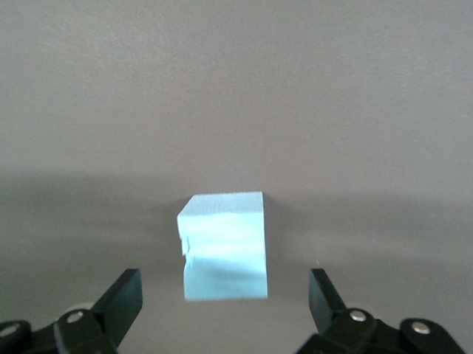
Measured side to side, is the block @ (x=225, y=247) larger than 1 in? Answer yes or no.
Yes
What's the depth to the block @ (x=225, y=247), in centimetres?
Around 18.7 cm
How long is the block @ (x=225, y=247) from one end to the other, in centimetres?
Around 7.9 cm
